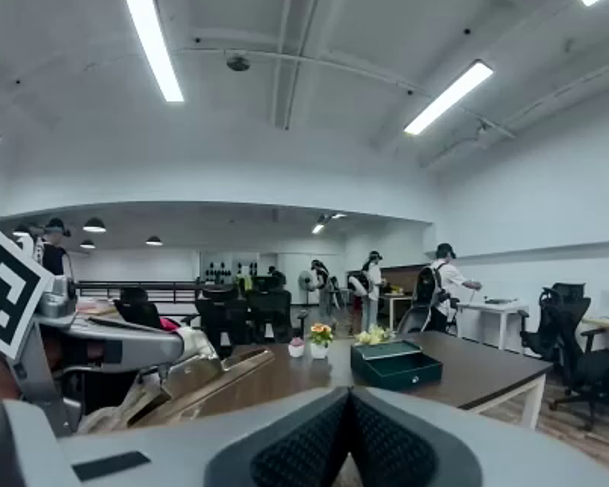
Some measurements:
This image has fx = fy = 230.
Question: Roughly how much farther back than pixel <448, 390> is pixel <476, 328> in feet? Round it. Format: JSON
Answer: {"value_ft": 7}

Question: Which is further off, pixel <425, 248> or pixel <231, 236>? Format: JSON
Answer: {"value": "pixel <231, 236>"}

Question: i need the depth for pixel <159, 177>
[feet] Round it. Format: JSON
Answer: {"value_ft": 10}

Question: What is the true 3D distance from pixel <159, 177> to pixel <476, 328> in feet? Round it. Format: JSON
Answer: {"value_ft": 17}

